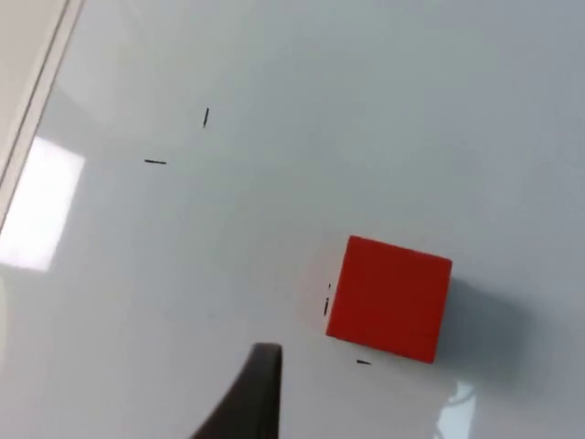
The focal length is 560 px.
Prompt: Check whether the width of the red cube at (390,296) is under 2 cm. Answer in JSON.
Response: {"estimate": false}

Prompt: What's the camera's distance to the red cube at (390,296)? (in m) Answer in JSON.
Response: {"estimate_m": 0.258}

